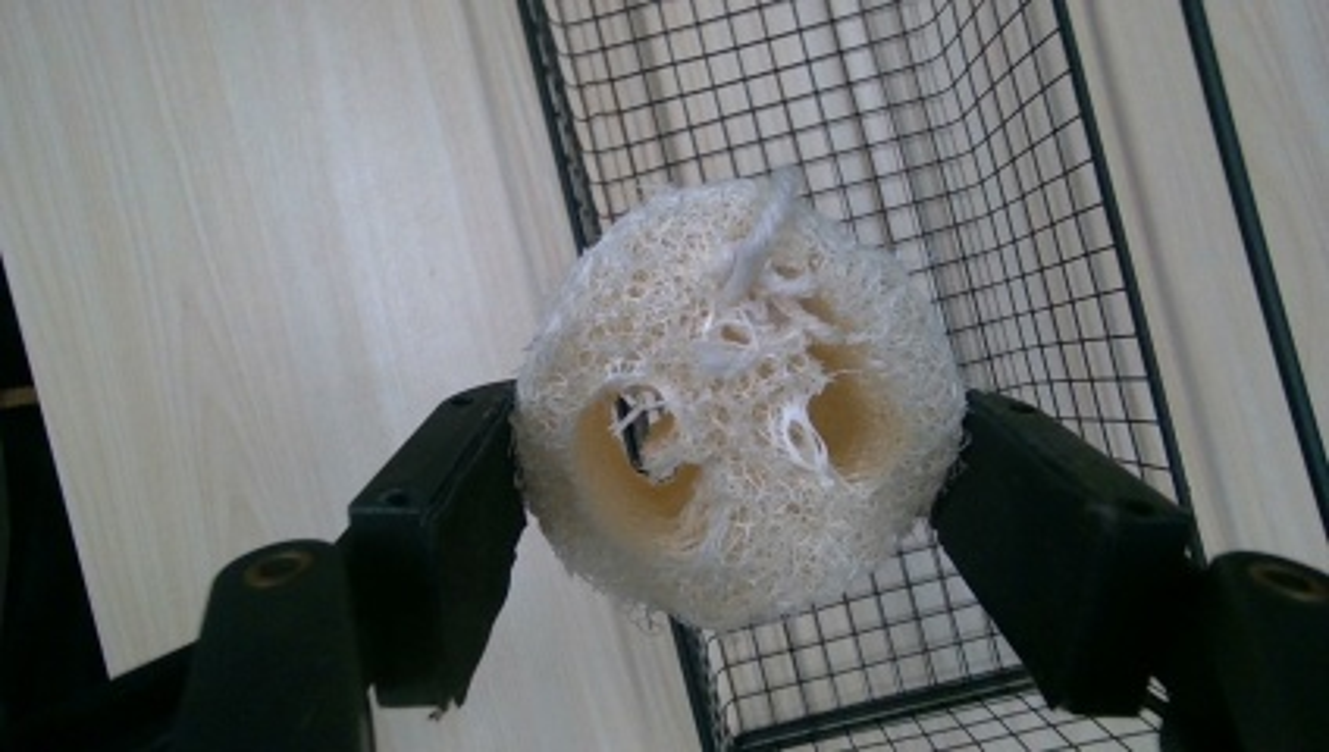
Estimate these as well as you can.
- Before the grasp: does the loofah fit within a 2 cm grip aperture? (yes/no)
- no
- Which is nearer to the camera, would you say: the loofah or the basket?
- the loofah
